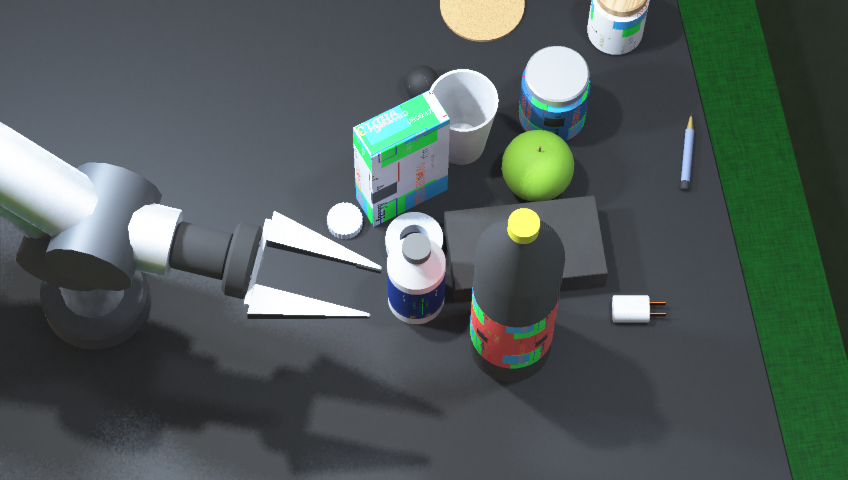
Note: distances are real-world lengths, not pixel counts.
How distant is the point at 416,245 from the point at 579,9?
1.404 ft

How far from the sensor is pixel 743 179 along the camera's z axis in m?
3.205

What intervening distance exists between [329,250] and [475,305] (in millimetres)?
176

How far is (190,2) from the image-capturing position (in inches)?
98.85

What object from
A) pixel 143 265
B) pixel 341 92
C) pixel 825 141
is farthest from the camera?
pixel 825 141

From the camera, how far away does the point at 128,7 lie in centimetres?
250.8

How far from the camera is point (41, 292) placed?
232.7 centimetres

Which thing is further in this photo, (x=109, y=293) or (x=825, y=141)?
(x=825, y=141)

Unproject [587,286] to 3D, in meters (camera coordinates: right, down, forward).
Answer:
(0.177, 0.050, 2.363)

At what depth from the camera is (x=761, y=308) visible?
10.243 ft

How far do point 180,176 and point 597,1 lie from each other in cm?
50.0

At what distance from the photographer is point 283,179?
2420 mm

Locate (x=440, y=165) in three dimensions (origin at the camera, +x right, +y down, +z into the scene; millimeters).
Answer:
(18, -80, 2348)

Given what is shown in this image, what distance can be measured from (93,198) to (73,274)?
0.287 feet

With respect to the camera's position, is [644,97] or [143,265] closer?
[143,265]

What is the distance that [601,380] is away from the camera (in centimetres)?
232.5

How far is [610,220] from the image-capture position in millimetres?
2402
